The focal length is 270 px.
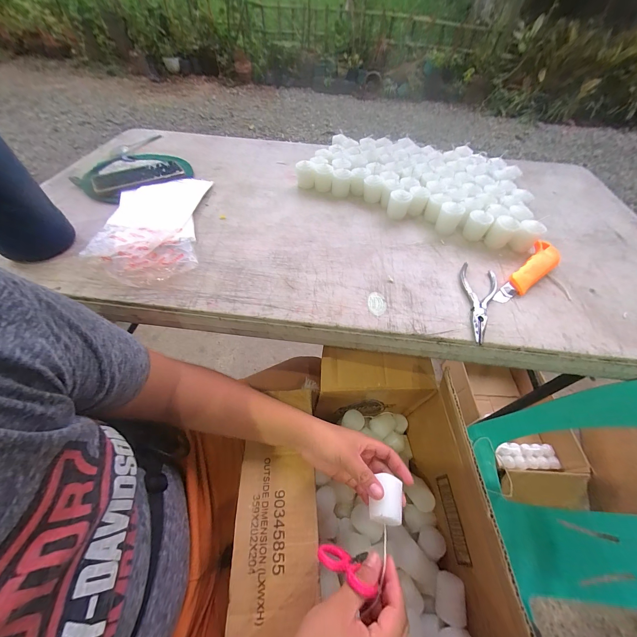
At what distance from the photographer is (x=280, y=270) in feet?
1.321

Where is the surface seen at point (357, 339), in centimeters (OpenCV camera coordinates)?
(5.4, 2.8, 36.6)

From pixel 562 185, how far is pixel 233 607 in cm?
96.5

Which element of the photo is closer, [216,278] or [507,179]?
[216,278]

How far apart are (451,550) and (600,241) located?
1.959 ft

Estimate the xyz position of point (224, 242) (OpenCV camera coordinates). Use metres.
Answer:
(-0.152, -0.123, 0.434)

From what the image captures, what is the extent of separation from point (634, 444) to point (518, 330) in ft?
3.231

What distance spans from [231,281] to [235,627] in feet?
1.278

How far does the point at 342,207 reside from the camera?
529mm

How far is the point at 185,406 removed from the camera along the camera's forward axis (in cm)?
33.6

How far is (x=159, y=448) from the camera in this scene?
0.351 meters

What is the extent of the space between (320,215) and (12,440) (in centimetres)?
47.3

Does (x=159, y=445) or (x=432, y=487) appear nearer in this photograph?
(x=159, y=445)

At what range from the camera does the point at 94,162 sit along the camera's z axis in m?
0.559

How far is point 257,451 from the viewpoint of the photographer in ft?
1.249

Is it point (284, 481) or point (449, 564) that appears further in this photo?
point (449, 564)

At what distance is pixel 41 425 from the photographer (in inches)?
6.93

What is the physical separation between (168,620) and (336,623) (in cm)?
18.4

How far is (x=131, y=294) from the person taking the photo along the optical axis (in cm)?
36.1

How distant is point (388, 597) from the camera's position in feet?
0.797

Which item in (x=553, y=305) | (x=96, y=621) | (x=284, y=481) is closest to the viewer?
(x=96, y=621)

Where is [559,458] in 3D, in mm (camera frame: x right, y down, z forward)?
(828, 482, 920)

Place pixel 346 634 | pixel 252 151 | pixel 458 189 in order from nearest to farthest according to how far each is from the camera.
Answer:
pixel 346 634 → pixel 458 189 → pixel 252 151
